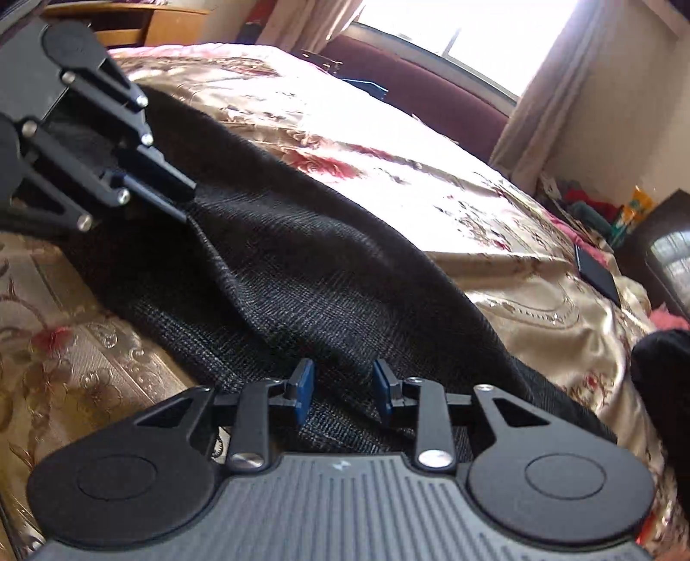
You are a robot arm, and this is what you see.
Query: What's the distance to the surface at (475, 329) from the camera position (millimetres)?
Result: Its depth is about 179 millimetres.
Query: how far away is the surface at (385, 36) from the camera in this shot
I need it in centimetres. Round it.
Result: The depth is 179 centimetres.
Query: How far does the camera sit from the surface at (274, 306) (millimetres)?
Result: Depth: 156 millimetres.
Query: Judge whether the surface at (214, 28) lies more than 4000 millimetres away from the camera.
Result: no
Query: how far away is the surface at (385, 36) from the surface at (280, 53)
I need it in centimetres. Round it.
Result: I'd say 116 centimetres.
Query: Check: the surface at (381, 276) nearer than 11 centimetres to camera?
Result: no
